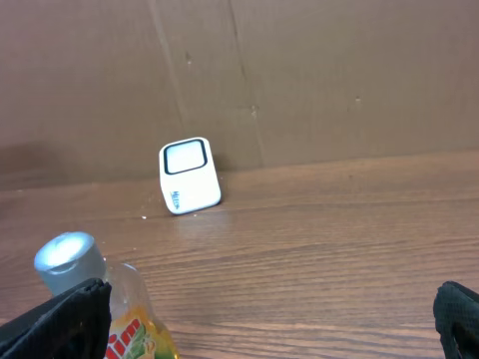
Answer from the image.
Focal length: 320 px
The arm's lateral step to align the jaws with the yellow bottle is 4.6 inches left.
